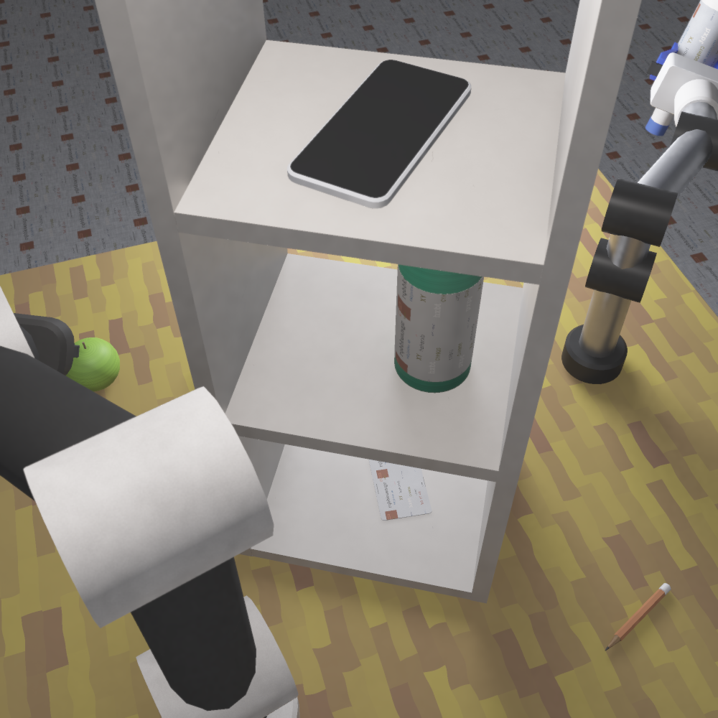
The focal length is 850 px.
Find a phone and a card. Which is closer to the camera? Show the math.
Phone: pixel (380, 133), depth ≈ 56.1 cm
Card: pixel (399, 490), depth ≈ 90.9 cm
Comparison: 56.1 < 90.9
Closer to the camera: phone
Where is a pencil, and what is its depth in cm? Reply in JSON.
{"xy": [639, 614], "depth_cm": 82.9}
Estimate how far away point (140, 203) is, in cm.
237.4
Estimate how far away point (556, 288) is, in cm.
50.5
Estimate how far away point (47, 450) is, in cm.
45.7
